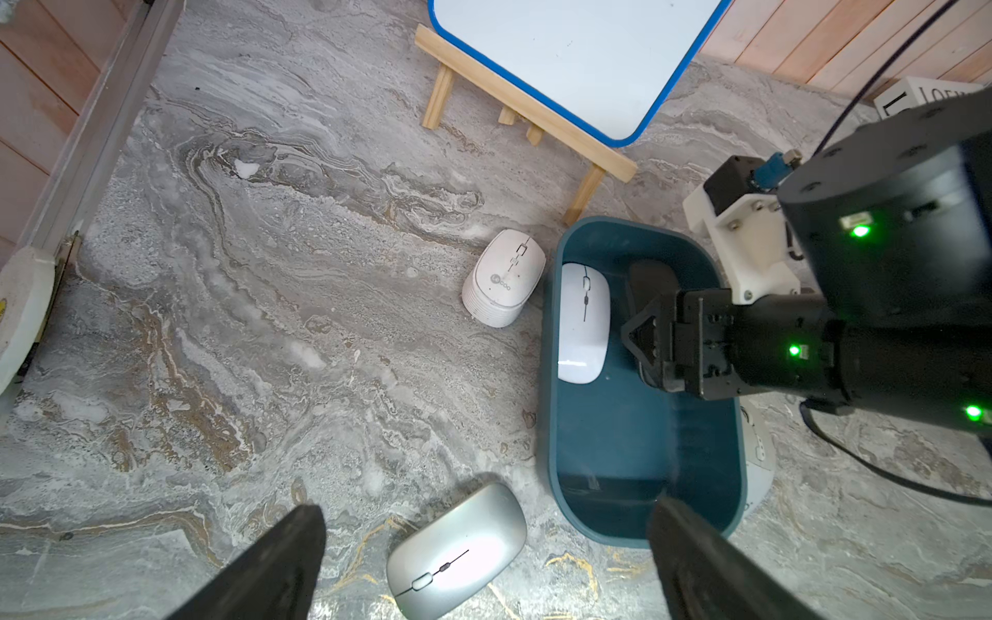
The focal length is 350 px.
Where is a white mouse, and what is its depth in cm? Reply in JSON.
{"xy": [584, 321], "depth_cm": 30.9}
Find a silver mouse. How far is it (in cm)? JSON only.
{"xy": [442, 564], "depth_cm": 25.6}
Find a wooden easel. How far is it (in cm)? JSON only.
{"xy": [521, 106], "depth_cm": 29.7}
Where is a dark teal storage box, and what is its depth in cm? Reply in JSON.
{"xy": [632, 442], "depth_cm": 32.0}
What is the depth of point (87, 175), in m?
0.294
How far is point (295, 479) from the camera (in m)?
0.265
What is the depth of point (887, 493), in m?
0.365
